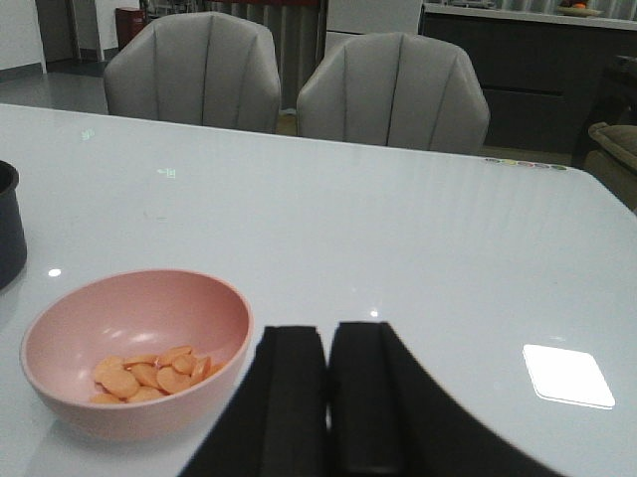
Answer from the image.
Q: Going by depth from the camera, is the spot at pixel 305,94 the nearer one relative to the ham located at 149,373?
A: no
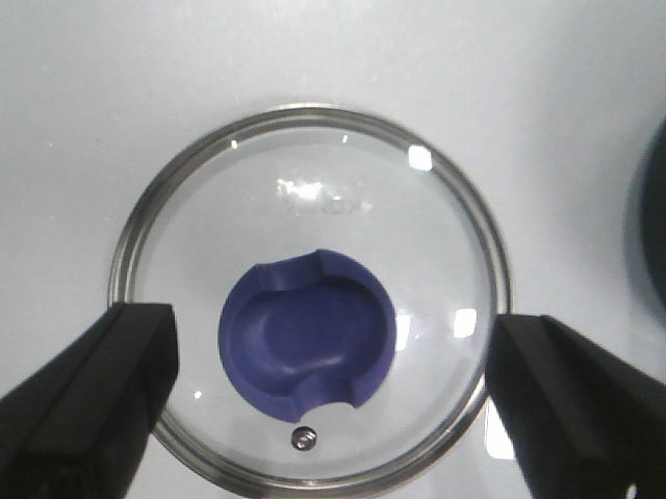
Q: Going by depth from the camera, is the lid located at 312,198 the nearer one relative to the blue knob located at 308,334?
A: no
